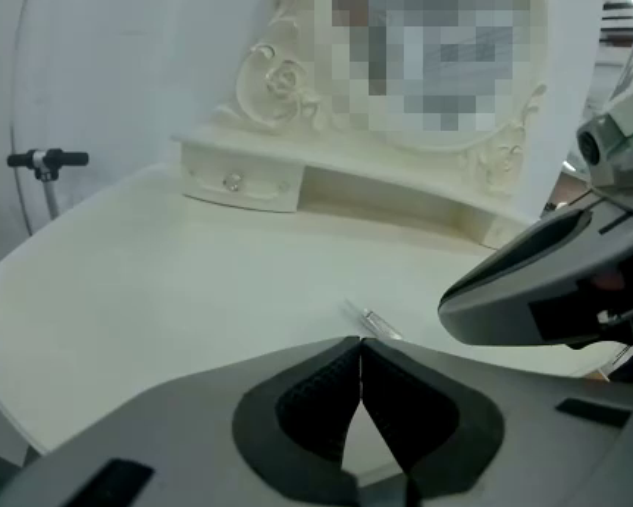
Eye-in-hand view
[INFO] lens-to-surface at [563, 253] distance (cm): 5.1
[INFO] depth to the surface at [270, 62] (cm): 31.3
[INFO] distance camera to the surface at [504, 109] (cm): 33.5
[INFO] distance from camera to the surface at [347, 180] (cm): 42.1
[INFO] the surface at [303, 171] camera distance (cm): 30.1
